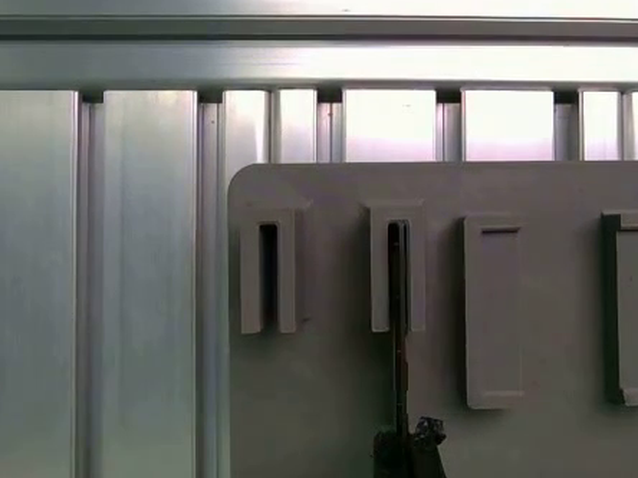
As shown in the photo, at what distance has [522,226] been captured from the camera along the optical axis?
0.17 metres

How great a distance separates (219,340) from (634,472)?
0.14 meters

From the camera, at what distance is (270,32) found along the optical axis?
0.19 metres

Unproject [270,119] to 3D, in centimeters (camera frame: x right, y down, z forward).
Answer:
(-1.6, -4.0, 18.9)

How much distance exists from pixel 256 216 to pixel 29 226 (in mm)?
84

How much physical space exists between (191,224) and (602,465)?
0.506ft

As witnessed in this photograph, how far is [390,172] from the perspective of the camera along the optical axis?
0.589 feet

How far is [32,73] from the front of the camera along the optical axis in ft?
0.63

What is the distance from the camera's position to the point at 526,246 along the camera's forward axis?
177 mm

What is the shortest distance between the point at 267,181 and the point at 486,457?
112mm

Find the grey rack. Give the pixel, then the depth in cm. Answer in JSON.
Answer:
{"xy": [555, 467], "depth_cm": 17.9}

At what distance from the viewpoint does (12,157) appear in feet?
0.63

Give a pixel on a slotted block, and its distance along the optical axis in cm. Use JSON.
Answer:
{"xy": [397, 272], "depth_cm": 16.2}

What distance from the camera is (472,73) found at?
0.18m

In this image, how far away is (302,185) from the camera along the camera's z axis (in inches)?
7.15

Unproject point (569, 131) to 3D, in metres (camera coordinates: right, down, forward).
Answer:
(0.084, -0.036, 0.184)
